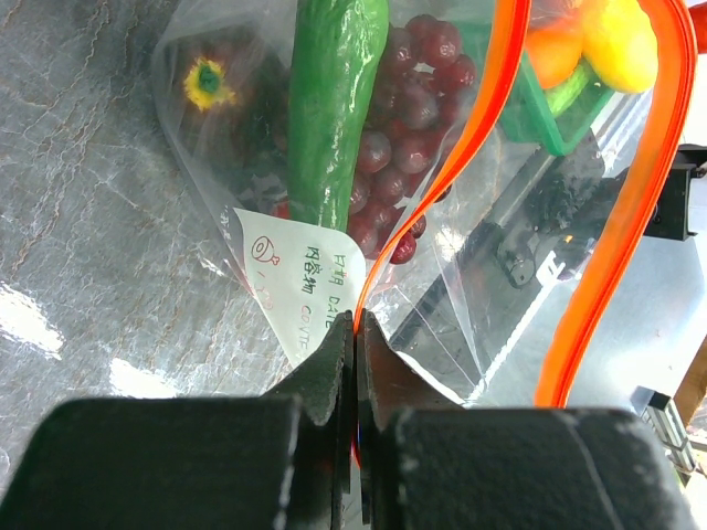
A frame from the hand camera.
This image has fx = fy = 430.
In camera coordinates, the green cucumber near [331, 110] has a depth of 6.3 in.
A straight line from the green cucumber near [331, 110] to the spot at pixel [94, 282] would be 7.5 in long.
For the spot at pixel [162, 225] versus the spot at pixel [365, 343], closer to the camera is the spot at pixel [365, 343].
The distance separating the spot at pixel [365, 343] and the spot at pixel [122, 212] is roughly 8.5 in.
The distance between the lens and the spot at pixel [94, 282] is 10.2 in.
As for the spot at pixel [122, 212] and the spot at pixel [228, 371], the farther away is the spot at pixel [228, 371].
The depth of the spot at pixel [8, 247] is 9.2 in.
